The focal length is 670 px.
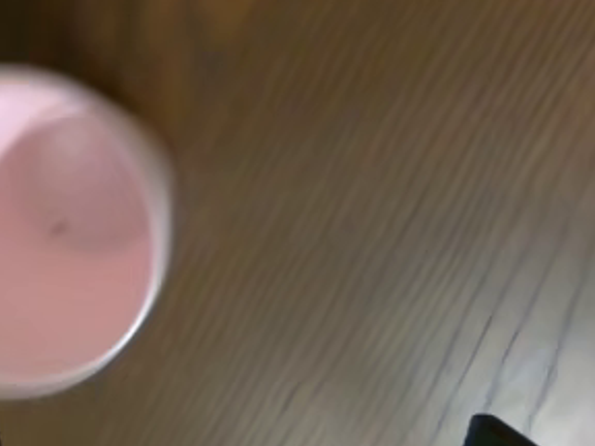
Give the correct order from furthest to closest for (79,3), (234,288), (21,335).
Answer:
(234,288), (79,3), (21,335)

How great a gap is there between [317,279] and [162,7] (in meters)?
0.108

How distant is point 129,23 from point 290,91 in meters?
0.059

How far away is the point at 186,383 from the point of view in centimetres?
24.7

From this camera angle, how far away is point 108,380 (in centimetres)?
24.6

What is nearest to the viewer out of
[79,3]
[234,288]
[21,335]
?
[21,335]

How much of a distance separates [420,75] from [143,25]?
9.3 centimetres

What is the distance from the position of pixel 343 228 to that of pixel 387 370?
0.056 metres

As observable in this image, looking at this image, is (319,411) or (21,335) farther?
(319,411)

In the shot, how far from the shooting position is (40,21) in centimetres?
21.8

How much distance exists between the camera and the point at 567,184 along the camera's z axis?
0.237m

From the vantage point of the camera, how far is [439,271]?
0.242m

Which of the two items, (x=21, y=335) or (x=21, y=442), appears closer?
(x=21, y=335)

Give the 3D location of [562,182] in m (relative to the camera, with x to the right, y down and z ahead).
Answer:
(0.088, -0.014, 0.236)

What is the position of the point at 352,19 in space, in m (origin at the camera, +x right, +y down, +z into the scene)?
(0.017, -0.067, 0.223)

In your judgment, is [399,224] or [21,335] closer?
[21,335]

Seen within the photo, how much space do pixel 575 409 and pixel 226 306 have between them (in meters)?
0.132

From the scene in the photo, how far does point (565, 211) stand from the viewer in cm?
23.9

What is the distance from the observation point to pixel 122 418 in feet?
0.819

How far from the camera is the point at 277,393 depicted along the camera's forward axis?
0.818 ft

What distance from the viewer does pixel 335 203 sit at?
0.772 ft

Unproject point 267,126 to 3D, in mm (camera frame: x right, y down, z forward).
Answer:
(-11, -33, 229)

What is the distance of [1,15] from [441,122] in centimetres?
15.3
